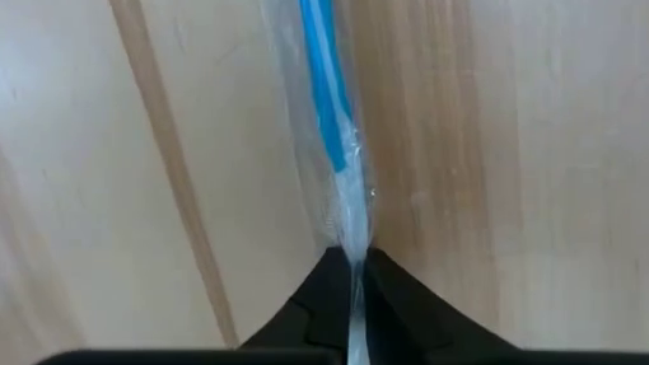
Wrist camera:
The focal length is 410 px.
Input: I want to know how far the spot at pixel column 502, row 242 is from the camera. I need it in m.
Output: Around 0.103 m.
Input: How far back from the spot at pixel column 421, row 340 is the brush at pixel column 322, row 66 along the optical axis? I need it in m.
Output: 0.031 m more distance.
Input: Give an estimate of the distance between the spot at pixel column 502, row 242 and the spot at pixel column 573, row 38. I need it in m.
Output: Somewhere around 0.048 m.
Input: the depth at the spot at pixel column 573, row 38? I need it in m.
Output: 0.088 m from the camera.
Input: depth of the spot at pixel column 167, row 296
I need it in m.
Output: Maybe 0.117 m.
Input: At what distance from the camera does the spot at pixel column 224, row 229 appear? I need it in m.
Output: Estimated at 0.108 m.
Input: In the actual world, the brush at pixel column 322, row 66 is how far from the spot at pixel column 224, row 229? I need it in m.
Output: About 0.049 m, straight-line.
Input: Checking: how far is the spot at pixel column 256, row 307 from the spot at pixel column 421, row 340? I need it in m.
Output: 0.064 m or so.
